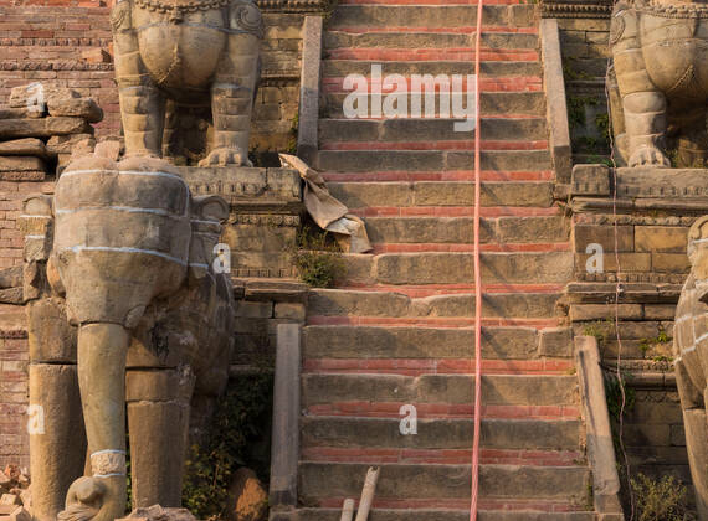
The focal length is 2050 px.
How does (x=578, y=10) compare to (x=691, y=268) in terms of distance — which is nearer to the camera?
(x=691, y=268)

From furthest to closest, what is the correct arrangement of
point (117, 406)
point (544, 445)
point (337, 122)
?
1. point (337, 122)
2. point (544, 445)
3. point (117, 406)

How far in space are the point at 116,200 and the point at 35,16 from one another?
12.5m

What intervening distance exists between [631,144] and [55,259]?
4658 millimetres

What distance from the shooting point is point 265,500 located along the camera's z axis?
11357 mm

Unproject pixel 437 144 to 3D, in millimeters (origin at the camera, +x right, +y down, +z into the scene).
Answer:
(591, -819, 14466)

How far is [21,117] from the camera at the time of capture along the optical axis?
51.5 feet

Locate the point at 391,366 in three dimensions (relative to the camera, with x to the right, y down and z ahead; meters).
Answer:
(0.23, 0.64, 12.38)

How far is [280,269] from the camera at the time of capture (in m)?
13.1

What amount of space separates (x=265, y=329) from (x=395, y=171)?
7.38ft

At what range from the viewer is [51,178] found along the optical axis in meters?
15.7

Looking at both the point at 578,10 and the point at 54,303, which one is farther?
the point at 578,10

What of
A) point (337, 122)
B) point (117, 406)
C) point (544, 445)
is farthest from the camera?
point (337, 122)

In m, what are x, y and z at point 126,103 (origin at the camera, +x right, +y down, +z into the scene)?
(-1.49, -1.03, 13.43)

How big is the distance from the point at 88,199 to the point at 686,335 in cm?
317

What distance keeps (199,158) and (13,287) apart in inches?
60.8

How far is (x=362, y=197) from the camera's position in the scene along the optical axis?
13.8 metres

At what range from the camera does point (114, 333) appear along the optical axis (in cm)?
992

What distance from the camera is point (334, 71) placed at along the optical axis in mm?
15356

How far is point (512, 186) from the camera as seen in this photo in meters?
13.9

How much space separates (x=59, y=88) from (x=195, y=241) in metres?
5.44

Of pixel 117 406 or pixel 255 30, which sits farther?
pixel 255 30

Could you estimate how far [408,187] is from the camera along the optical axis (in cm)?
1387
